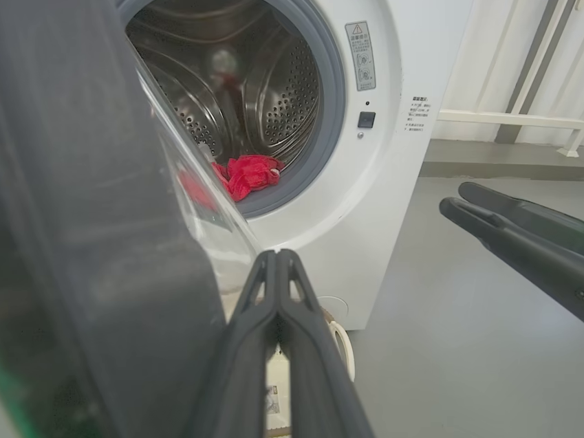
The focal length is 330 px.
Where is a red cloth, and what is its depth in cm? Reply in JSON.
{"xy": [250, 174], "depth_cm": 51.3}
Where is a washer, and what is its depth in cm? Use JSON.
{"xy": [345, 104], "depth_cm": 43.2}
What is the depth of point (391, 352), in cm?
64.9
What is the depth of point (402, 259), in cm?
87.7
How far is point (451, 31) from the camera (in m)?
0.376
